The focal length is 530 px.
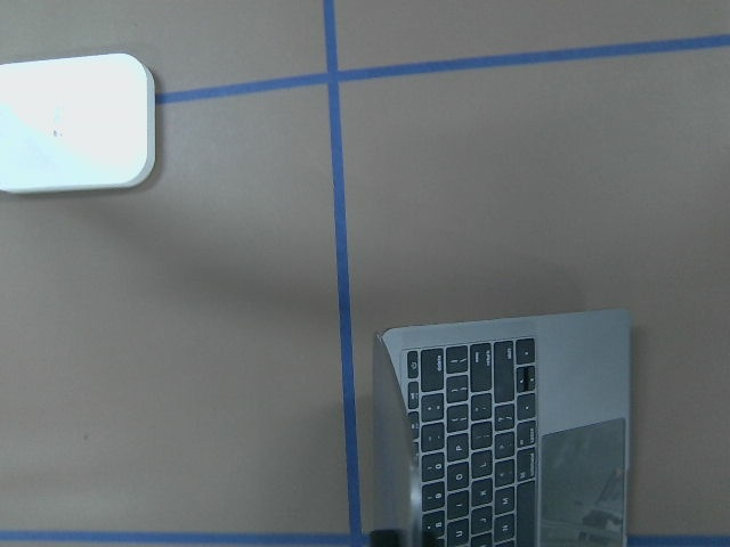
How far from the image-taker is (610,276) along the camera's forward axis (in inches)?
17.19

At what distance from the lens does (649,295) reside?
0.432 m

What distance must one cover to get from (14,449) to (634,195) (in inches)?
23.74

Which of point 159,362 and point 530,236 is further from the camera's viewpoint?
point 159,362

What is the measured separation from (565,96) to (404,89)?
137 millimetres

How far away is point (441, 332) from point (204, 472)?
0.911ft

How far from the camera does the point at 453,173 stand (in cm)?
45.4

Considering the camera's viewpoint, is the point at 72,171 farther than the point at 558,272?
Yes

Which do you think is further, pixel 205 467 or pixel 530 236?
pixel 205 467

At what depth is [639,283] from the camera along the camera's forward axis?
434mm

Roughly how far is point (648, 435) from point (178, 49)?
53.4 cm

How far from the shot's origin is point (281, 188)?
47.6 centimetres

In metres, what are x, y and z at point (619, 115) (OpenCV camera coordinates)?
(0.214, -0.134, 0.443)

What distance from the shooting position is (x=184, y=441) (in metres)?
0.476

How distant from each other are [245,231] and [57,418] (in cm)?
25.0

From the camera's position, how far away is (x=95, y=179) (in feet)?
1.591

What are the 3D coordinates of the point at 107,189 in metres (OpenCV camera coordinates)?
(-0.242, -0.081, 0.497)

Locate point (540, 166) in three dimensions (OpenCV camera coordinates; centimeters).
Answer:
(14.7, -9.2, 44.5)

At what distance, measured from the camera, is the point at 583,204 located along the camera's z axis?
441 mm

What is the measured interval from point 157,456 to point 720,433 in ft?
1.562

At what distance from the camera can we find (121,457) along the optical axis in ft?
1.585
